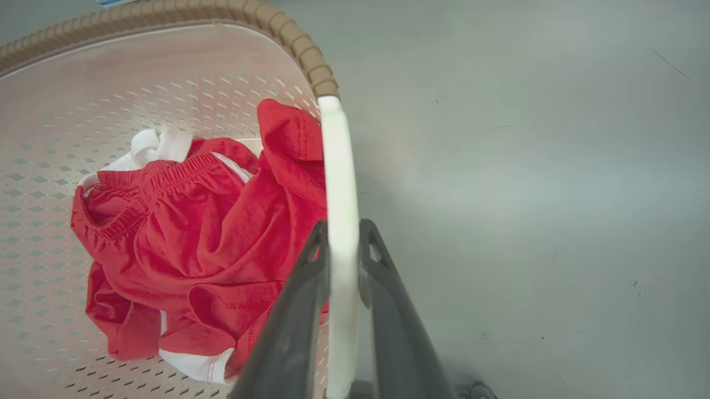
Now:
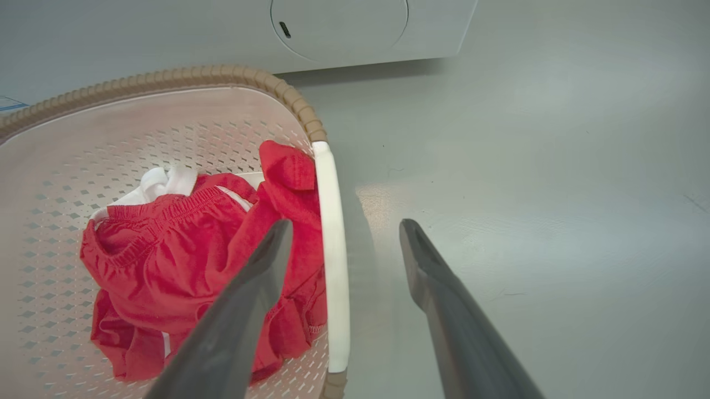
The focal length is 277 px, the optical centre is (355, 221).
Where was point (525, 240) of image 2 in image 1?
[537, 85]
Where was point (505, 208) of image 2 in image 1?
[524, 59]
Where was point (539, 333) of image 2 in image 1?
[539, 154]
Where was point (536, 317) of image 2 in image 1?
[538, 142]
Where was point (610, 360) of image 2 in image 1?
[592, 176]
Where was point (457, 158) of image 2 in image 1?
[490, 19]
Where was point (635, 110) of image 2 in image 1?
out of view
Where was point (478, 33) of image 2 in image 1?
out of view
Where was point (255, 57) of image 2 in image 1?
out of view
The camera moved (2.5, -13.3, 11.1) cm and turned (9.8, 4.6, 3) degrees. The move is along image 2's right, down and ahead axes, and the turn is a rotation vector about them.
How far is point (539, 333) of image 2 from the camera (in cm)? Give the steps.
Match in image 1: (539, 154)
Lens distortion: small
With the camera's turn undone = (539, 154) rotated by (-9.8, -4.6, -3) degrees = (502, 196)
Parallax in y = 196 - 333 = -137 px
Pixels from centre = 196 - 221 = -25 px
Depth = (focal length × move down - pixels from centre × move ahead) / parallax = (277 × (-13.3) - (-25) × 11.1) / (-137) = (-3684.1 - (-277.5)) / (-137) = -3406.6 / (-137) = 24.9 cm
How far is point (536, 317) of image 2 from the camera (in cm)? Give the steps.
Match in image 1: (538, 142)
Lens distortion: small
With the camera's turn undone = (538, 142) rotated by (-9.8, -4.6, -3) degrees = (499, 186)
Parallax in y = 186 - 317 = -131 px
Pixels from centre = 186 - 221 = -35 px
Depth = (focal length × move down - pixels from centre × move ahead) / parallax = (277 × (-13.3) - (-35) × 11.1) / (-131) = (-3684.1 - (-388.5)) / (-131) = -3295.6 / (-131) = 25.2 cm
